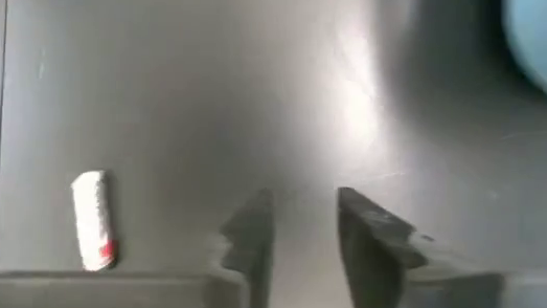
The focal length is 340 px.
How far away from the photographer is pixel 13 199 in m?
0.16

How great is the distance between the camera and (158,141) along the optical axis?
161mm

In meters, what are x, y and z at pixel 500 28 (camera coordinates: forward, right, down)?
(0.162, 0.109, -0.060)

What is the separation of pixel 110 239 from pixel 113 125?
0.06m

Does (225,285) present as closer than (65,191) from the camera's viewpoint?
Yes

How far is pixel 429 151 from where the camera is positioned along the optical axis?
165mm

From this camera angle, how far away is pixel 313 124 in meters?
0.16

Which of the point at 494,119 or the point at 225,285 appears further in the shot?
the point at 494,119

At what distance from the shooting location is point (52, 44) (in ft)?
0.52

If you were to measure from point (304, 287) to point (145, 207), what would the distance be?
0.09 metres

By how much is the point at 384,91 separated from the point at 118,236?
0.479 ft

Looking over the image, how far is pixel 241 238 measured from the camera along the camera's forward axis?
71 millimetres

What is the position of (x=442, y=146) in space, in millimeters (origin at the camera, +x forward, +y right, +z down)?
(165, 83, -4)

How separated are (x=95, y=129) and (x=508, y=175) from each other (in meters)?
0.20

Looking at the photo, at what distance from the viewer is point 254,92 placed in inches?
6.38

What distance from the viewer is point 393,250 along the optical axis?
66 mm

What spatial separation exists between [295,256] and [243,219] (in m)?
0.10

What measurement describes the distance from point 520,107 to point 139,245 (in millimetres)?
198

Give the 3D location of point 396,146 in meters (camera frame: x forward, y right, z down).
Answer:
(0.164, 0.059, -0.004)

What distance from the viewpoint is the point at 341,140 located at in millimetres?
163
